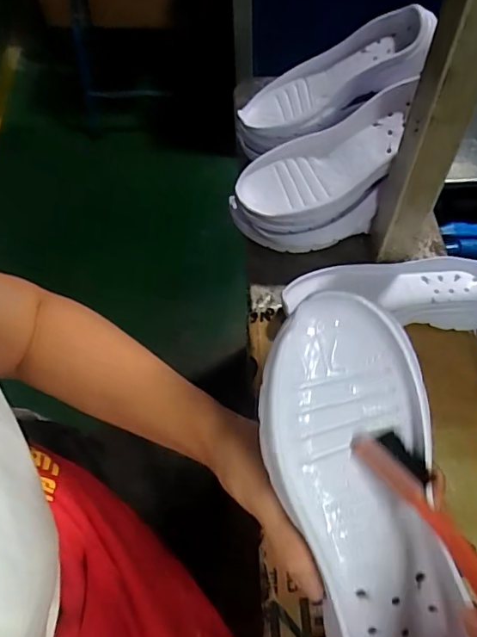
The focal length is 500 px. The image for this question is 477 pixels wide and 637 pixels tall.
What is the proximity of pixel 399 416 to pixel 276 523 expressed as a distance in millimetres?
88

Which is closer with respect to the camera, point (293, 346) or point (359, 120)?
point (293, 346)

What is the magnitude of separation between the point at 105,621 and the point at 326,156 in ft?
1.542

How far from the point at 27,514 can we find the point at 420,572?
205 mm

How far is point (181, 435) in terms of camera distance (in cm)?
33.9

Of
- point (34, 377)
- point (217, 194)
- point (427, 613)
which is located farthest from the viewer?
point (217, 194)

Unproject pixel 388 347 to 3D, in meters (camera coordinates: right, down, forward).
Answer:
(0.080, 0.015, 0.260)

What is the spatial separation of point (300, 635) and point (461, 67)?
0.439 meters

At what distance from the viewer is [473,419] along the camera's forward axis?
463 millimetres

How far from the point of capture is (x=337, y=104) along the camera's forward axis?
584 mm

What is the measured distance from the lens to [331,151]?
53.2 centimetres

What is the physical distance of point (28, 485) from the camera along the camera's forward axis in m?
0.263

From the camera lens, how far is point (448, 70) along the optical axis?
0.363 meters

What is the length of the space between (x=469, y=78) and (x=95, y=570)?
0.463m

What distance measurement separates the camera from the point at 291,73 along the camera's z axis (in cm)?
63.8

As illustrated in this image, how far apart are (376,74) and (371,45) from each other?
0.056 metres

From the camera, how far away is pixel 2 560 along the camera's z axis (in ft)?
0.796

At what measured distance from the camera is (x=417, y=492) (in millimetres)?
239

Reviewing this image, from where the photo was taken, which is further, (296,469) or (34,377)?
(34,377)

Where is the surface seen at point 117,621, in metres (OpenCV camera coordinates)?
(-0.091, 0.228, 0.379)

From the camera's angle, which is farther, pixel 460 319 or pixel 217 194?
pixel 217 194

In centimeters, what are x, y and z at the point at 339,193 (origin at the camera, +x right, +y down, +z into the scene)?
(10.4, -12.6, 50.9)

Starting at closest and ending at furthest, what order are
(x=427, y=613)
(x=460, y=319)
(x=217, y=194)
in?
(x=427, y=613) → (x=460, y=319) → (x=217, y=194)
